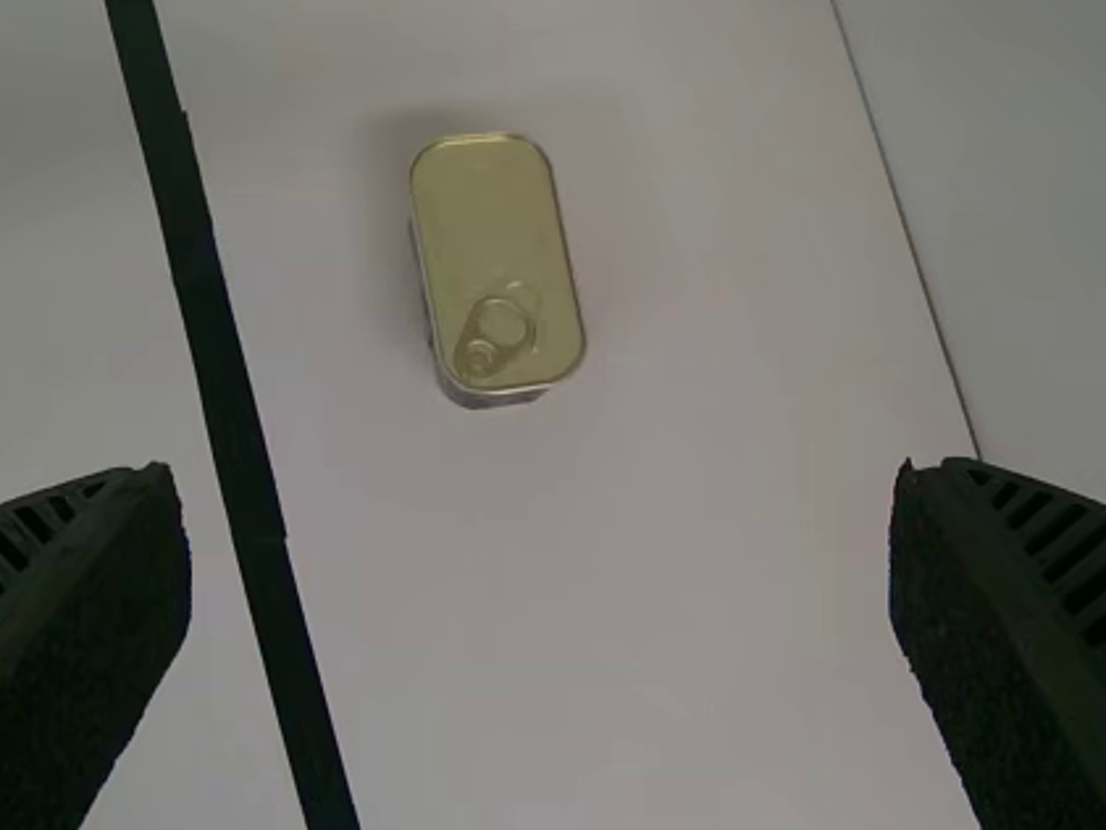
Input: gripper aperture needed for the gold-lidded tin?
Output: 5.4 cm
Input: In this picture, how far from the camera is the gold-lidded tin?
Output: 38.5 cm
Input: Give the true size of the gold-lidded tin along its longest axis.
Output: 10.3 cm
